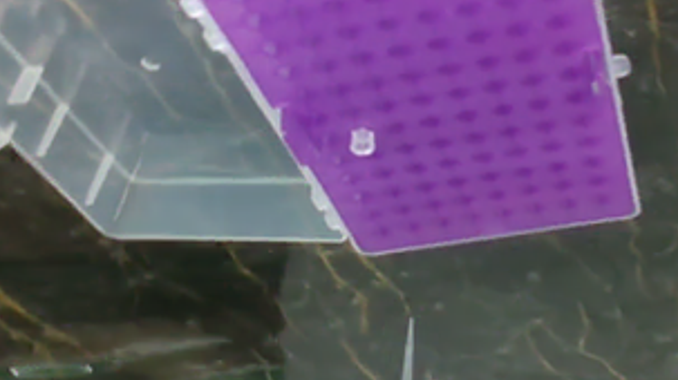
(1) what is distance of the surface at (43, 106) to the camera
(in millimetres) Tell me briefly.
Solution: It's 305 mm away.
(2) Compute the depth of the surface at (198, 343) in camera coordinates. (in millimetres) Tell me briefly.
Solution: Roughly 456 mm from the viewpoint.
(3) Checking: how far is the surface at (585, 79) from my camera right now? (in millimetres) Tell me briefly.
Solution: 228 mm from the camera.
